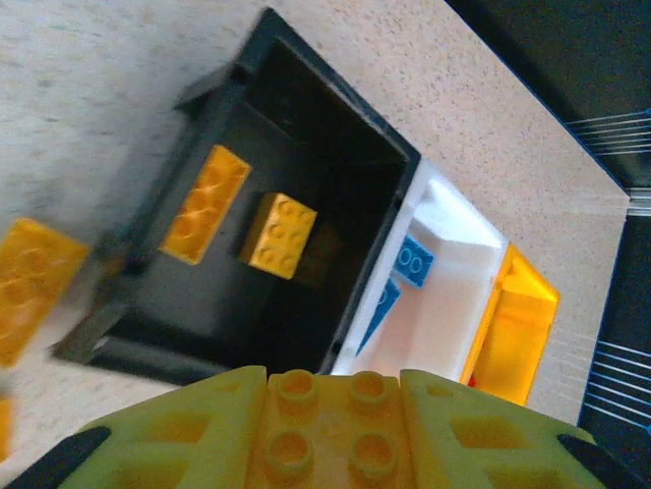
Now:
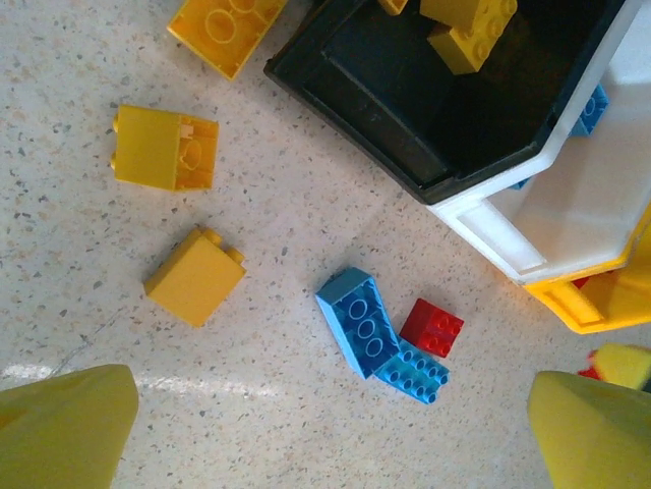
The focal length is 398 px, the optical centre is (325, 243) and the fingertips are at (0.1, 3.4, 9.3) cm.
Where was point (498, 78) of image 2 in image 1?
[312, 279]
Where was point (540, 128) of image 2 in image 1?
[326, 356]
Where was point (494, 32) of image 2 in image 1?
[300, 242]
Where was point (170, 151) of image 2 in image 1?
out of view
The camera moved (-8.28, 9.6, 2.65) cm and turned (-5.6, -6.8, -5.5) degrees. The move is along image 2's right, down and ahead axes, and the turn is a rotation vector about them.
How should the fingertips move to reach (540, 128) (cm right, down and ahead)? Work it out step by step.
Match in image 1: (326, 356)
Lens distortion: small
Corrected for the turn = (326, 356) rotated by (5.6, 6.8, 5.5) degrees = (364, 317)
Shift in y = 317 - 128 = 189 px
Pixels from centre = 317 - 243 = 74 px
Depth = (focal length * move down - pixels from centre * move ahead) / shift = (398 * 9.6 - 74 * 2.65) / 189 = (3820.8 - 196.1) / 189 = 3624.7 / 189 = 19.2 cm
Right of the camera = (x - centre x) * depth / focal length = (540 - 325) * 19.2 / 398 = 10.4 cm
Down from the camera = (y - centre y) * depth / focal length = (128 - 243) * 19.2 / 398 = -5.5 cm
Offset = (right, down, depth) - fingertips = (10.4, -5.5, 19.2) - (0.1, 3.4, 9.3) = (10.3, -8.9, 9.9) cm
Between the fingers? no
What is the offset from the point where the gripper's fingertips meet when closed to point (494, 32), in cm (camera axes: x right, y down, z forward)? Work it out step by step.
Match in image 1: (300, 242)
Lens distortion: small
Corrected for the turn = (300, 242) rotated by (5.6, 6.8, 5.5) degrees = (349, 203)
Shift in y = 203 - 32 = 171 px
Pixels from centre = 203 - 243 = -40 px
Depth = (focal length * move down - pixels from centre * move ahead) / shift = (398 * 9.6 - (-40) * 2.65) / 171 = (3820.8 - (-106)) / 171 = 3926.8 / 171 = 23.0 cm
Right of the camera: about 9.9 cm
Down from the camera: about -12.4 cm
Offset = (right, down, depth) - fingertips = (9.9, -12.4, 23.0) - (0.1, 3.4, 9.3) = (9.8, -15.8, 13.7) cm
Between the fingers? no
